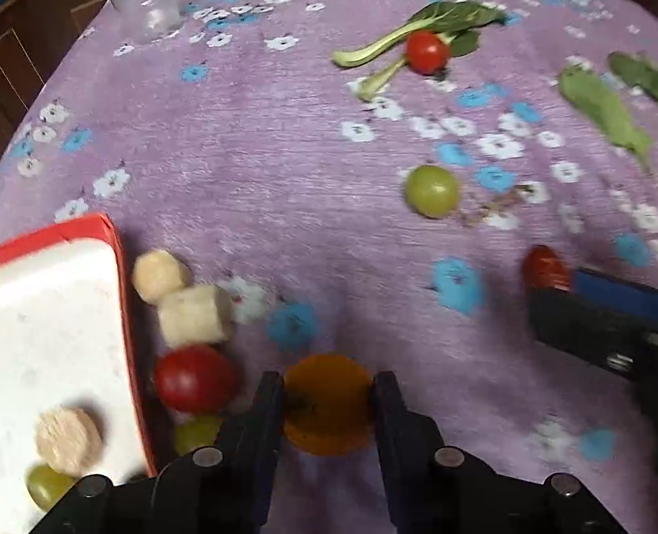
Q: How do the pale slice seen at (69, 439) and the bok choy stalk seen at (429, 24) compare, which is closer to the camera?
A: The pale slice
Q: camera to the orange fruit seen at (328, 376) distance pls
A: Approx. 12.3 cm
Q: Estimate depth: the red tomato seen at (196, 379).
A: Approx. 14.0 cm
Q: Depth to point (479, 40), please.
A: Approx. 28.5 cm
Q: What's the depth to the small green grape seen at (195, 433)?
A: Approx. 13.6 cm
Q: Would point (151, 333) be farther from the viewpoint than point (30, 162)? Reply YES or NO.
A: NO
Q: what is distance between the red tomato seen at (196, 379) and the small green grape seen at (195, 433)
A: Approx. 2.2 cm
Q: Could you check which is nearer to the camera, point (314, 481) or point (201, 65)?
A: Point (314, 481)
